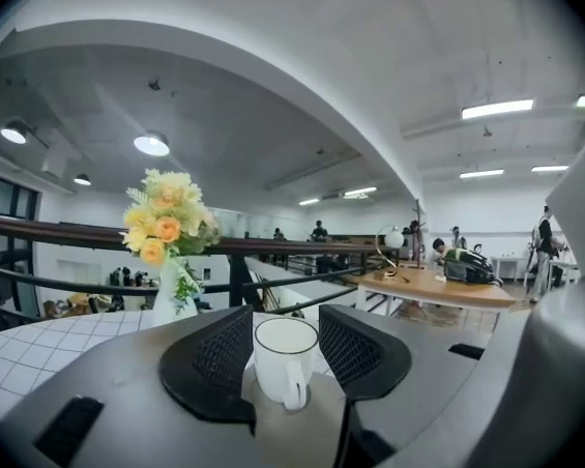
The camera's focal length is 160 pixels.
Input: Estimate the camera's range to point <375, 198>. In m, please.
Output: Approximately 5.12 m.
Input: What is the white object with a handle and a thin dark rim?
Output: A mug
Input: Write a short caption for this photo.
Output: Robot gripper reaching for a white mug
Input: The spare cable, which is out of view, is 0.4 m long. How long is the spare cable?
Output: 0.4 m
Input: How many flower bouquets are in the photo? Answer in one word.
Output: One
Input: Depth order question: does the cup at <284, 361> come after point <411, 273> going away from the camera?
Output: No.
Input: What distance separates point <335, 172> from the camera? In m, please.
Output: Close to 4.37 m.
